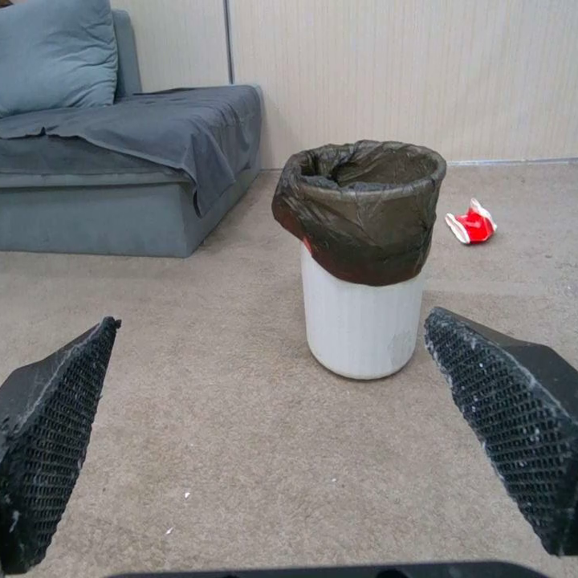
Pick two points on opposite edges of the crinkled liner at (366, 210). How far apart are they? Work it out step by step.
Physical size ~ 24.0 cm
Edges: (276, 191), (432, 224)
Size in pixels = sqrt((432 - 276)**2 + (224 - 191)**2) = 159 px
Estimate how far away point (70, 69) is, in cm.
151.5
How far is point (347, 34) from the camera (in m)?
1.47
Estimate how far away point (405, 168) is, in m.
0.68
